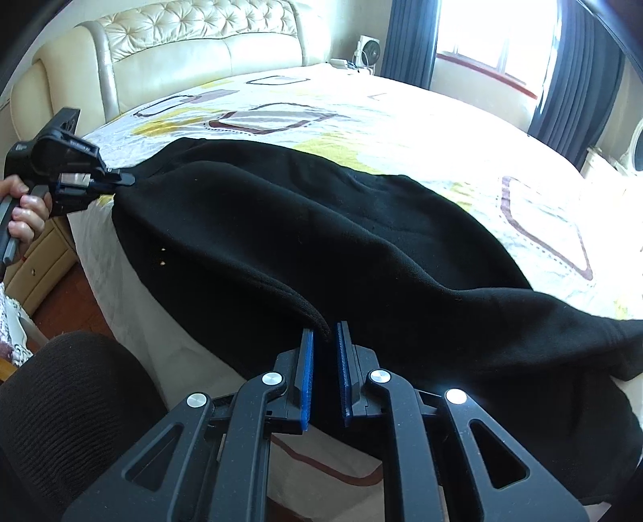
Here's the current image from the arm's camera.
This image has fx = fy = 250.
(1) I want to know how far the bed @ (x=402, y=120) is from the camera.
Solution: 47.3 centimeters
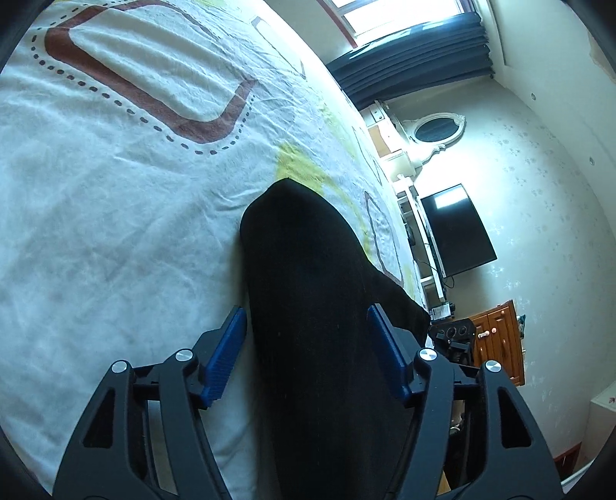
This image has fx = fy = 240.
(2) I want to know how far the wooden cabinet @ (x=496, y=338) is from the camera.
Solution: 117.2 centimeters
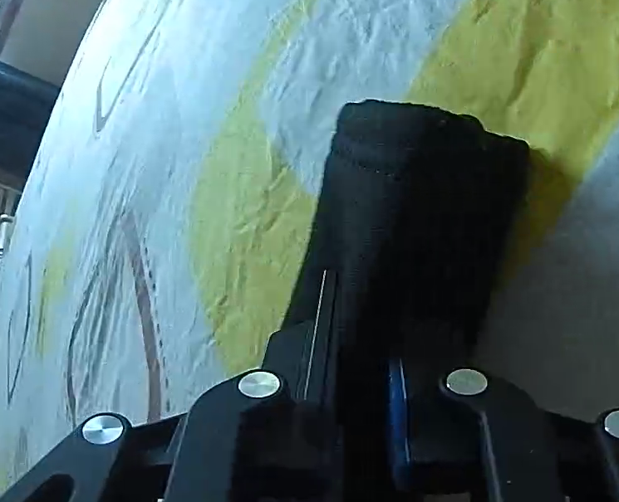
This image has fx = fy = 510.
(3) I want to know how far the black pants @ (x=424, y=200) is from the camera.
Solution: 12.0 centimeters
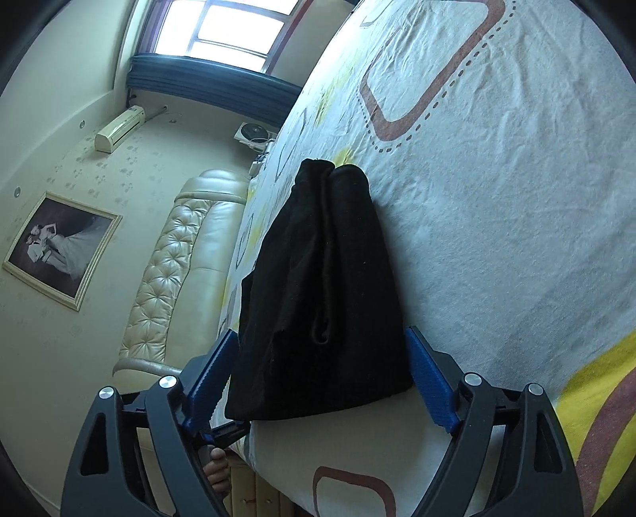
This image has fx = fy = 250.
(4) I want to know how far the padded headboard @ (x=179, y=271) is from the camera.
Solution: 125.7 centimeters
